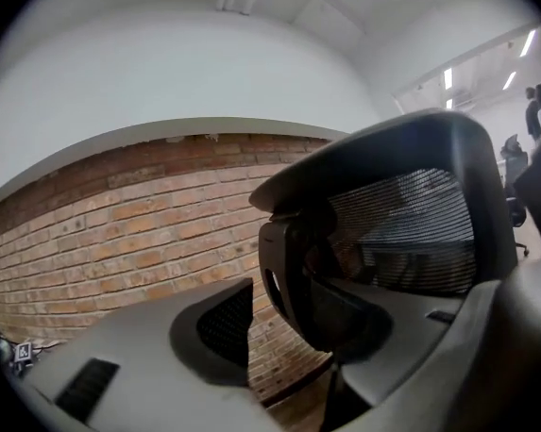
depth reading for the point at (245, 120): 17.7 inches
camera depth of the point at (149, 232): 15.4 inches
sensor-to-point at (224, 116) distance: 15.9 inches
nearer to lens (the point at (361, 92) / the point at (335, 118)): The point at (335, 118)
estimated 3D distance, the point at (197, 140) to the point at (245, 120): 7.9 inches
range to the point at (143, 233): 15.0 inches
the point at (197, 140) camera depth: 18.9 inches
